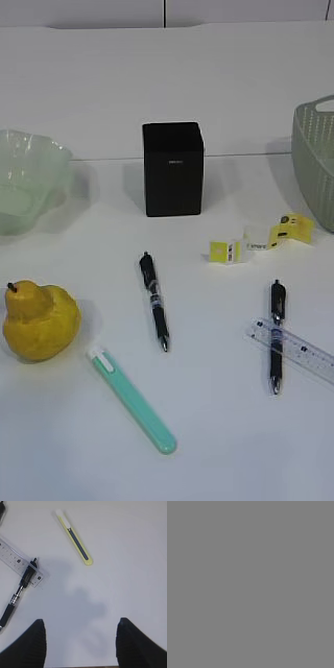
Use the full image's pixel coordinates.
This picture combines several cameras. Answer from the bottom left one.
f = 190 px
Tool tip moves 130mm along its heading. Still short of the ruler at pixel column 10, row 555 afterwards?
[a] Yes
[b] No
a
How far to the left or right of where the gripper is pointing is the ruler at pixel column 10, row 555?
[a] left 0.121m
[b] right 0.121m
a
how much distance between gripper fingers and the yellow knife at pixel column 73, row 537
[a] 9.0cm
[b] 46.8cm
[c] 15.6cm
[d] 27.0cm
d
